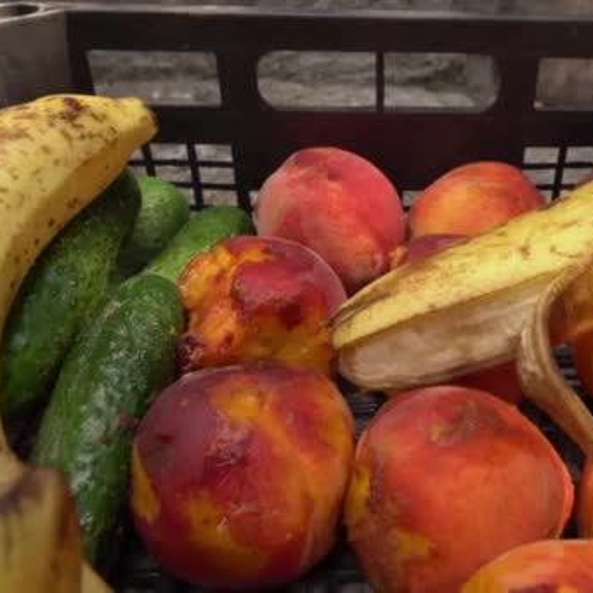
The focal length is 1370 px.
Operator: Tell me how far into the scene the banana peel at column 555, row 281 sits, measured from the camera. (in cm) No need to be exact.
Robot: Approximately 42 cm
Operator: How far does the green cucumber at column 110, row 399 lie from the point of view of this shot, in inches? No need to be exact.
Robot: Approximately 19 in
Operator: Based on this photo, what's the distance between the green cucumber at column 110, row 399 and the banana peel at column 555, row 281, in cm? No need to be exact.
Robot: Approximately 16 cm
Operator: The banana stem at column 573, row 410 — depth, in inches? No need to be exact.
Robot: Approximately 16 in
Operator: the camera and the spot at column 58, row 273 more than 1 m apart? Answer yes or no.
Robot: No
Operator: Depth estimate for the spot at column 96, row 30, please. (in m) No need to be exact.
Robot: Approximately 0.59 m
